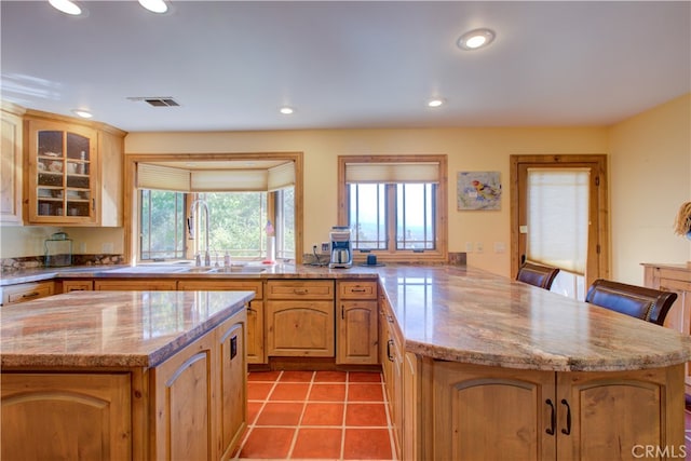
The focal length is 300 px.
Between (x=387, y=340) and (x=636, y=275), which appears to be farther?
(x=636, y=275)

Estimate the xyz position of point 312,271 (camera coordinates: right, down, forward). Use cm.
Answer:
(-31, 38, 280)

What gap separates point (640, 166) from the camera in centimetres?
280

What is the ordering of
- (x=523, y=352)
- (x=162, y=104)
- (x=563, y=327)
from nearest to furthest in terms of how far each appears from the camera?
(x=523, y=352) < (x=563, y=327) < (x=162, y=104)

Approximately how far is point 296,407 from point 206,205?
2.41 m

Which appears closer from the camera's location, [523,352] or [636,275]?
[523,352]

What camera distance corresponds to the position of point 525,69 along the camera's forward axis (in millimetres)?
2008

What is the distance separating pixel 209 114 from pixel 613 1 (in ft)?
9.47

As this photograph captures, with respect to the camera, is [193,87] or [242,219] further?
[242,219]

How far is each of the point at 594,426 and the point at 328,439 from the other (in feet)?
4.61

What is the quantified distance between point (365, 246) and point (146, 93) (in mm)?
2385

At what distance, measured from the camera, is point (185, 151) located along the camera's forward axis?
3283 millimetres

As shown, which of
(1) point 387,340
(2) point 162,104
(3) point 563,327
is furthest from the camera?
(2) point 162,104

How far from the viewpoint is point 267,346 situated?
272 centimetres

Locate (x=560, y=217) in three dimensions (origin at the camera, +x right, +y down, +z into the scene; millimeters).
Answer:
(2273, -137, 3166)

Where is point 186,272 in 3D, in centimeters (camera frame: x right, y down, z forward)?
(-148, 39, 278)

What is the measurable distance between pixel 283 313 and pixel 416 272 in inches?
49.1

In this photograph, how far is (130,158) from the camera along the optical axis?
3.28 meters

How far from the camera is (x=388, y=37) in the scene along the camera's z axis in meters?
1.67

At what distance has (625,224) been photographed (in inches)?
117

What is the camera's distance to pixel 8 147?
2.61 m

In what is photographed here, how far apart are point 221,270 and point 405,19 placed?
9.05ft

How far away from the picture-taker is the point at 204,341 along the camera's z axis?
1.29 meters
